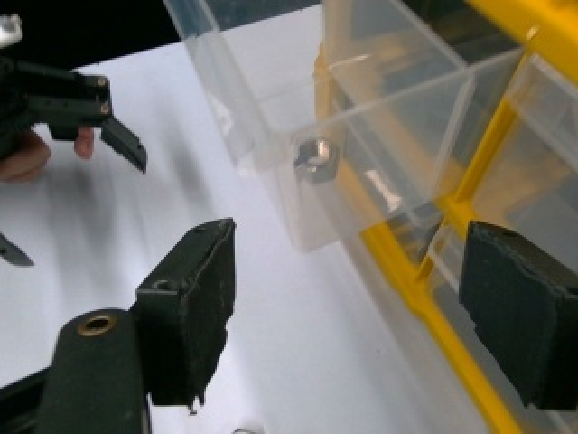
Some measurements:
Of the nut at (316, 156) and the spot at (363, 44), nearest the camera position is the nut at (316, 156).
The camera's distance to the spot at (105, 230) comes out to 13.3 inches.
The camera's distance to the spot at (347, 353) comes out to 10.6 inches.
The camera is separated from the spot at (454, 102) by 5.0 inches.
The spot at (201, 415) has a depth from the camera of 10.1 inches.
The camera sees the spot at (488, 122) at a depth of 5.6 inches.
